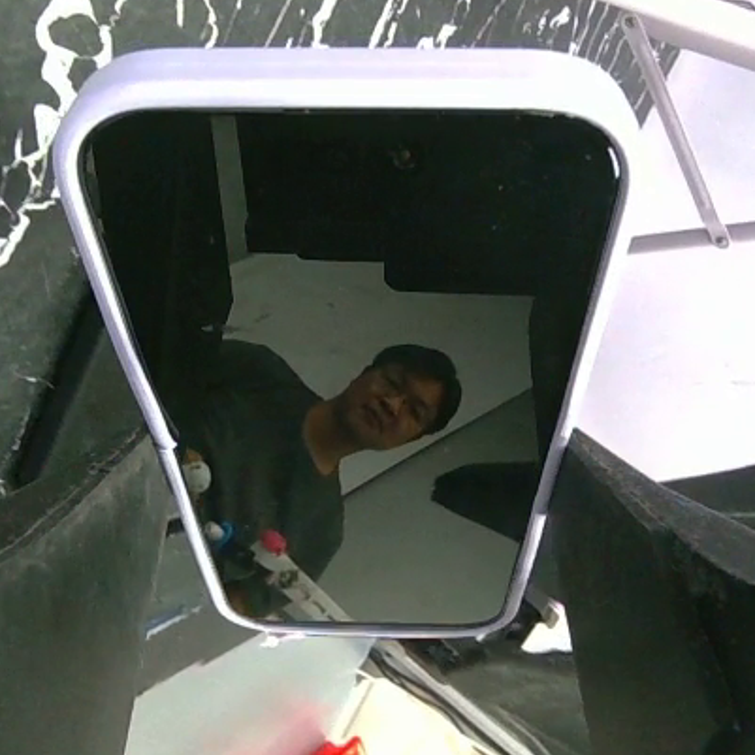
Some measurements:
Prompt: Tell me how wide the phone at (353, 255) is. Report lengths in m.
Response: 0.074 m

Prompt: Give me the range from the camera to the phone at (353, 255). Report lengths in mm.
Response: 104 mm

